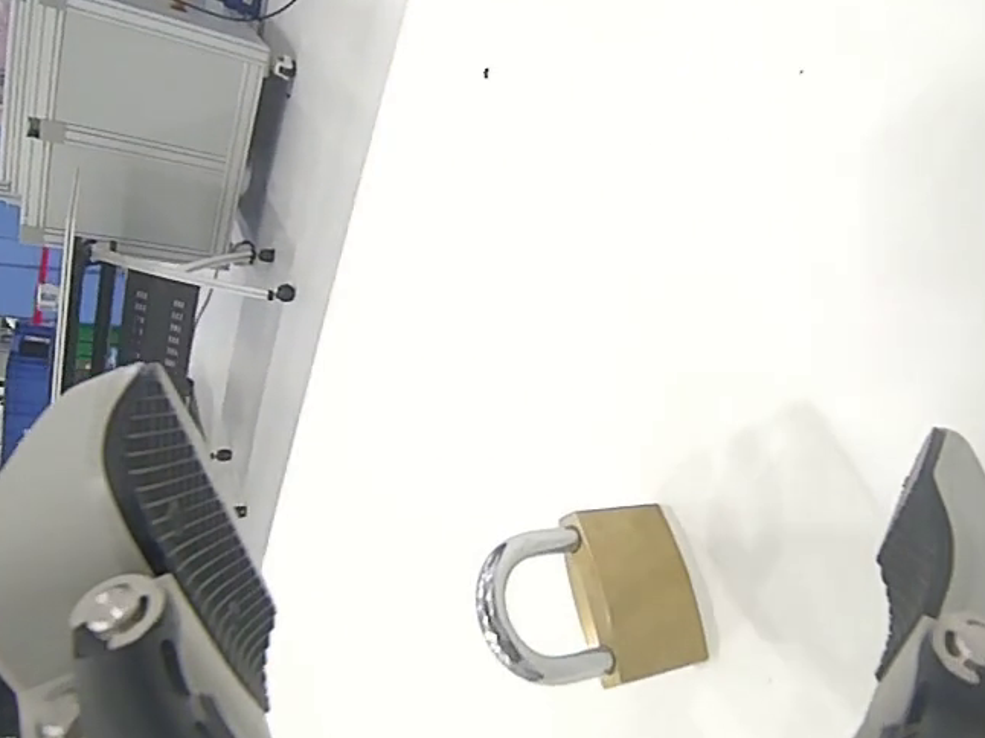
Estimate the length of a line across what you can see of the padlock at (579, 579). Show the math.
True span ~ 4.2 cm
Endpoints: (563, 519), (607, 684)
Span in pixels = sqrt((607 - 563)**2 + (684 - 519)**2) = 171 px
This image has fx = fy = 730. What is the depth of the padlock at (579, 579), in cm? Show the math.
Depth = focal length * true span / span in pixels = 730 * 4.2 / 171 = 17.9 cm
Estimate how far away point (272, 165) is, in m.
2.920
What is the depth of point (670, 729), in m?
0.205
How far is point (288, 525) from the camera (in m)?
0.447
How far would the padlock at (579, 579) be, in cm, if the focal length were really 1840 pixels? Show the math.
Depth = focal length * true span / span in pixels = 1840 * 4.2 / 171 = 45.2 cm
